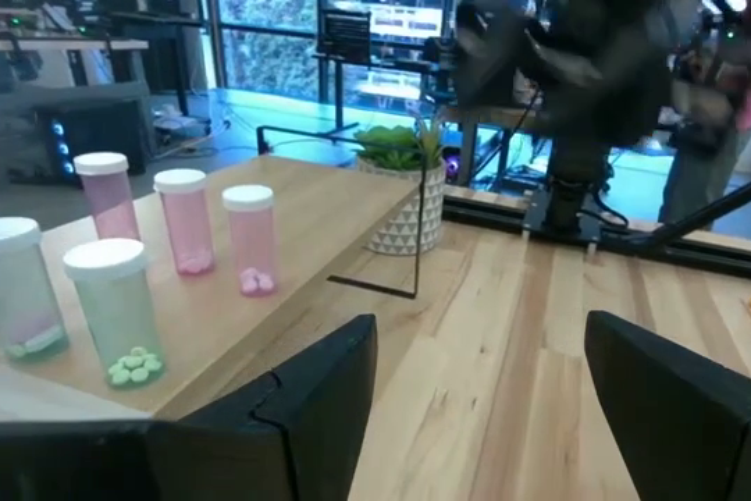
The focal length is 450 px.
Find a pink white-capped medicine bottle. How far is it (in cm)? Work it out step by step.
Pixel: (248, 199)
Edge pixels: (247, 185), (253, 295)
Apparent span = √((253 − 247)² + (295 − 185)²) = 110 px
Physical span ≈ 6.4 cm
Depth = focal length × physical span ÷ apparent span = 450 × 6.4 ÷ 110 = 26.2 cm
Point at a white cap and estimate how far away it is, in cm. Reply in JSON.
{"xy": [106, 259], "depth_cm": 17.4}
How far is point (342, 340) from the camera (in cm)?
8.9
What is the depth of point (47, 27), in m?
2.769
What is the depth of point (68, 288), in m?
0.252
